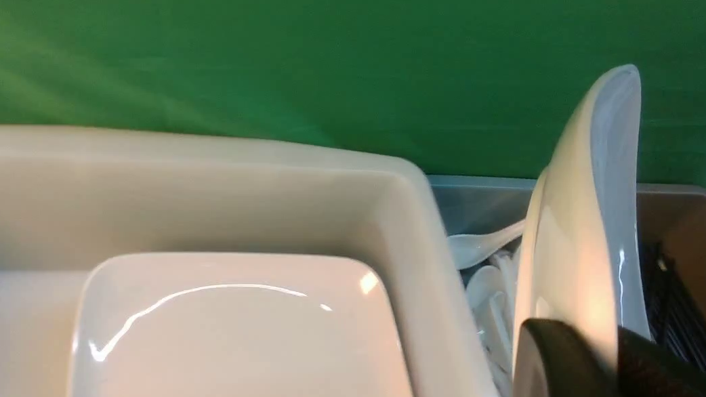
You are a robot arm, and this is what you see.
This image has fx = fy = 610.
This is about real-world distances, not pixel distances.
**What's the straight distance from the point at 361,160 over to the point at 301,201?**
58 millimetres.

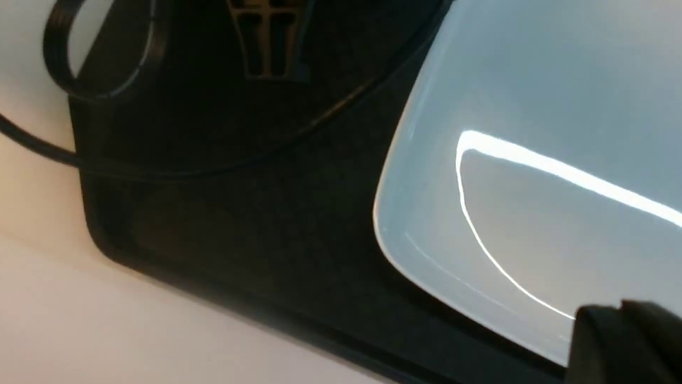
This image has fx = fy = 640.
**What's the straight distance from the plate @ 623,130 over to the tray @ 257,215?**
202 millimetres.

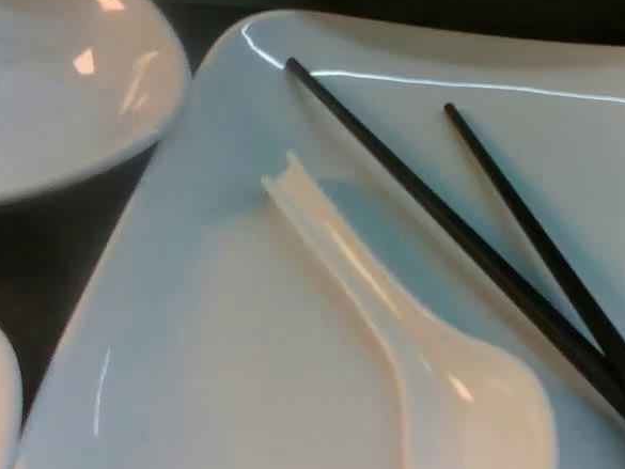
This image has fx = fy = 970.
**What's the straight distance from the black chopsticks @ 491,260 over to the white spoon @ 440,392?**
49 millimetres.

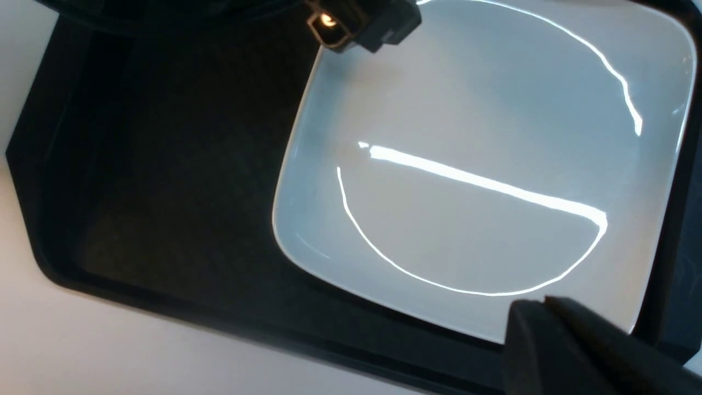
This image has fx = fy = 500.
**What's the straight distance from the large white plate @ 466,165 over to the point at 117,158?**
231 millimetres.

